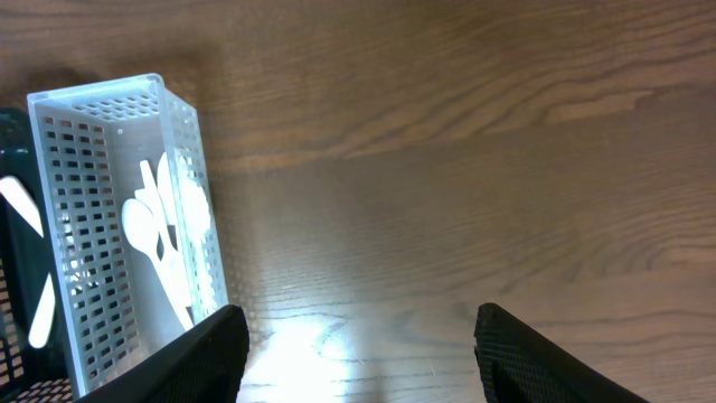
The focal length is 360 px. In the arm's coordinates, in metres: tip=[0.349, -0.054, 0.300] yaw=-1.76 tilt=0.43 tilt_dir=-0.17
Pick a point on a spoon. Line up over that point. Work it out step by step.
Spoon: at (138, 218)
Going straight down, the gripper lands at: (359, 231)
Offset right in the picture ≈ -0.245 m
Offset up in the picture ≈ 0.013 m
Picture right, in the arm's axes = (cos(yaw), sin(yaw)) = (cos(-1.76), sin(-1.76)) = (-0.188, -0.982)
Picture up, in the arm's axes = (-sin(yaw), cos(yaw)) = (0.982, -0.188)
Move = offset right × picture right + offset up × picture up = -0.245 × (-0.188, -0.982) + 0.013 × (0.982, -0.188) = (0.059, 0.238) m
Goal = tip + move = (0.349, -0.054) + (0.059, 0.238) = (0.408, 0.184) m
Length of the move = √(0.059² + 0.238²) = 0.245 m
Lined up to begin with (within 0.02 m)? 0.245 ≥ 0.02, so no
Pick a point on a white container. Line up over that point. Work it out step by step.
White container: at (107, 123)
Going straight down, the gripper lands at: (359, 231)
Offset right in the picture ≈ -0.276 m
Offset up in the picture ≈ 0.118 m
Picture right, in the arm's axes = (cos(yaw), sin(yaw)) = (cos(-1.76), sin(-1.76)) = (-0.188, -0.982)
Picture up, in the arm's axes = (-sin(yaw), cos(yaw)) = (0.982, -0.188)
Move = offset right × picture right + offset up × picture up = -0.276 × (-0.188, -0.982) + 0.118 × (0.982, -0.188) = (0.168, 0.249) m
Goal = tip + move = (0.349, -0.054) + (0.168, 0.249) = (0.517, 0.195) m
Length of the move = √(0.168² + 0.249²) = 0.300 m
Lined up to begin with (within 0.02 m)? 0.300 ≥ 0.02, so no
